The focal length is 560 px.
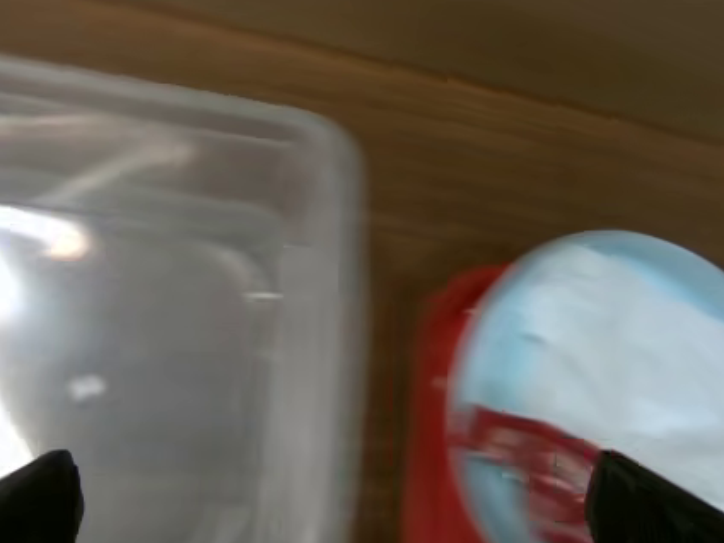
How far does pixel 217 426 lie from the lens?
0.802ft

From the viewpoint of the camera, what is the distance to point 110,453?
9.10 inches

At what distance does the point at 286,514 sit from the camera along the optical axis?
0.797 ft

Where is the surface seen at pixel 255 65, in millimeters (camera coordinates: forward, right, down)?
(313, -60, -116)

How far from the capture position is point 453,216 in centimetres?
31.1

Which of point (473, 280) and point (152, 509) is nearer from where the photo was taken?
point (152, 509)

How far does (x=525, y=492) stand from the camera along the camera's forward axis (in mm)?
227

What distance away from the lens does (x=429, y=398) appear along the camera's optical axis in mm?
267

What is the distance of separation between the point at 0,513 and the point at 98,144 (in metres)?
0.179

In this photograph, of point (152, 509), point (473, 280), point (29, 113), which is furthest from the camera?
point (473, 280)

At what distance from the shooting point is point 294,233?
0.271 m

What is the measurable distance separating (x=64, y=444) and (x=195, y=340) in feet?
0.229

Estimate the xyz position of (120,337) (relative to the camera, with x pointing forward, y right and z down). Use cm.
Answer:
(24.6, -11.0, 3.0)

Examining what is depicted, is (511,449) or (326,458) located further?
(326,458)

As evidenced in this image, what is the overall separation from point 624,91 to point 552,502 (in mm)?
241

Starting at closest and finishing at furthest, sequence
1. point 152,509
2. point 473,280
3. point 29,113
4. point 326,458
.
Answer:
point 29,113 → point 152,509 → point 326,458 → point 473,280

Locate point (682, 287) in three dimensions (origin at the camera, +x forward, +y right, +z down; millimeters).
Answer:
(303, 172, 9)

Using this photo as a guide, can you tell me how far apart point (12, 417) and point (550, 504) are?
0.743 feet

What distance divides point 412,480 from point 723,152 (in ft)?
0.982

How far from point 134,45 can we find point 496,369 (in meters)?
0.256

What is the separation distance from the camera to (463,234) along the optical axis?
30.8 centimetres

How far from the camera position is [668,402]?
269 millimetres
